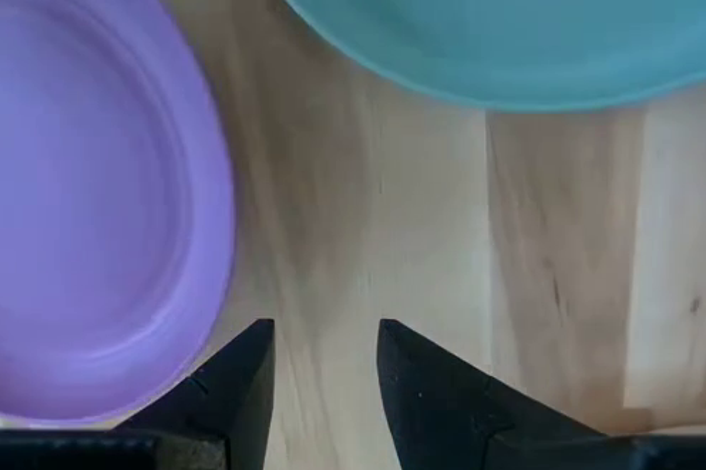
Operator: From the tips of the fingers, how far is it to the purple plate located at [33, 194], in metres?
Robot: around 0.144 metres
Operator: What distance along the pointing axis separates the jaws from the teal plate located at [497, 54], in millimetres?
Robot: around 50 millimetres
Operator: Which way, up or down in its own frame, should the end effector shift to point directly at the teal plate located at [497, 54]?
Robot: up
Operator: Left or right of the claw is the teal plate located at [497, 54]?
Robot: right
